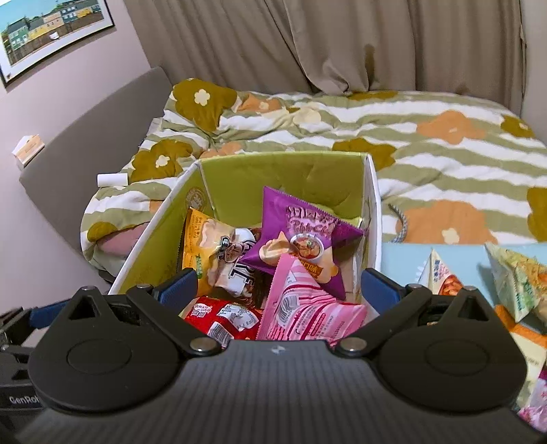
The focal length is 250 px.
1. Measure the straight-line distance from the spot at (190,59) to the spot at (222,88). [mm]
That's roughly 496 mm.
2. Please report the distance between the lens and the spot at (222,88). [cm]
About 105.9 cm.
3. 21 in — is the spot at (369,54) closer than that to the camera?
no
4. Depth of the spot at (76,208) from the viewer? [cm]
Maybe 87.5 cm.
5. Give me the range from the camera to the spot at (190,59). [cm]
Roughly 127.8 cm from the viewpoint.
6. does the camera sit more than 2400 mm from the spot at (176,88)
no
